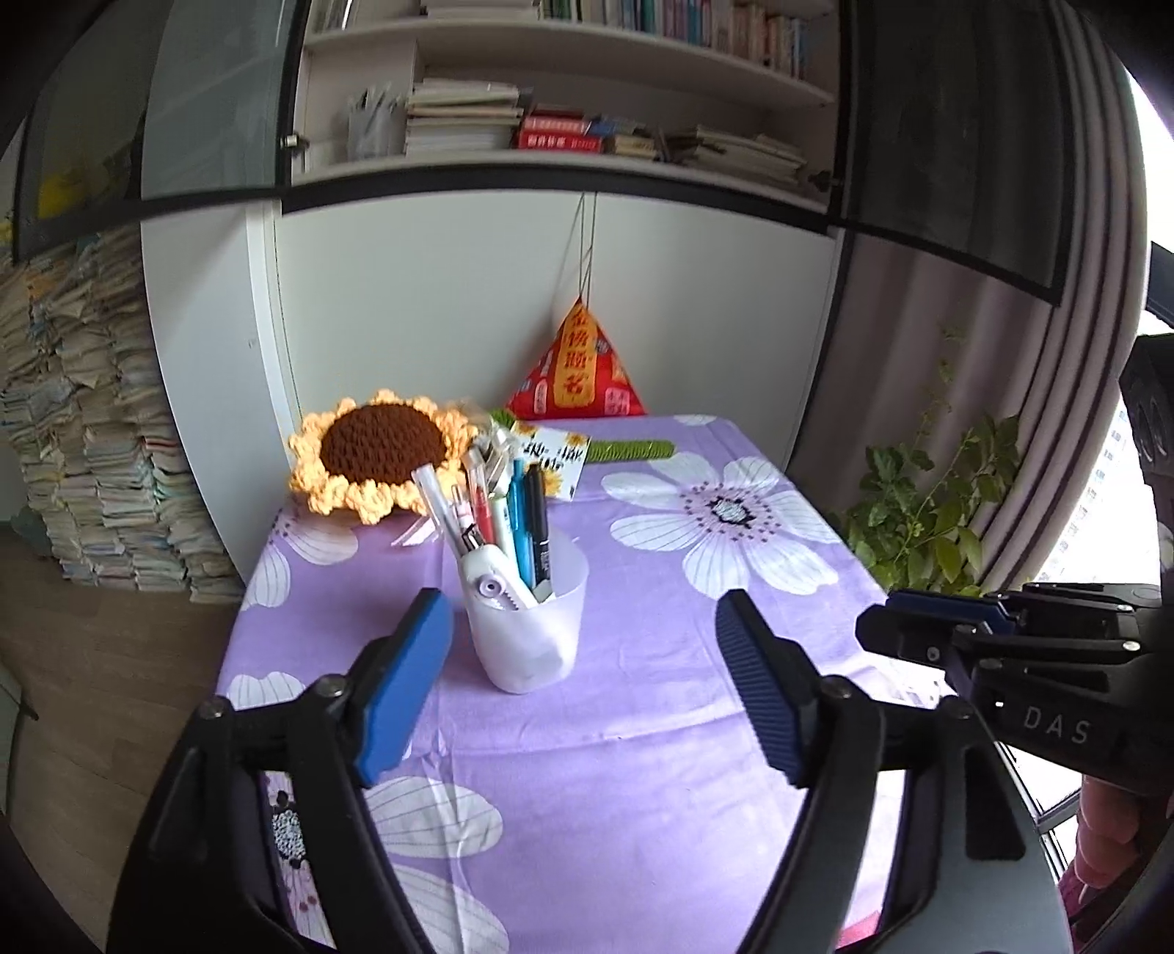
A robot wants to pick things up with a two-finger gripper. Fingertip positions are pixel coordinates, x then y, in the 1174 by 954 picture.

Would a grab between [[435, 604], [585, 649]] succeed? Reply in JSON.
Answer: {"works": false, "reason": "slips"}

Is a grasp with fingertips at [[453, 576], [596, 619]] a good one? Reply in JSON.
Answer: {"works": true}

